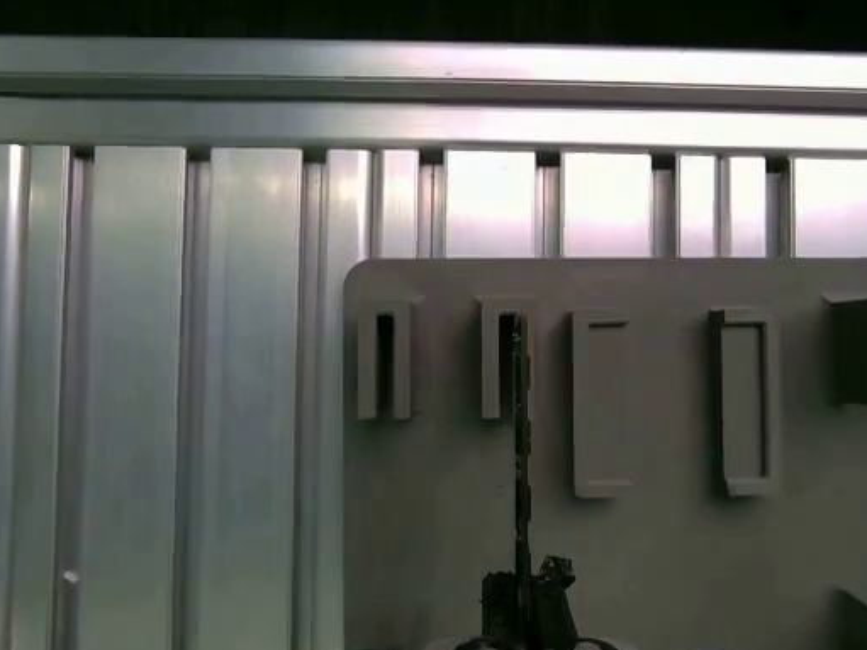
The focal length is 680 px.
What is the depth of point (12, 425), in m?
0.22
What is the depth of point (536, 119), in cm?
22.7
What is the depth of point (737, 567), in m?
0.22
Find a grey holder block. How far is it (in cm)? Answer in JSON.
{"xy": [745, 360], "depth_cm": 21.0}
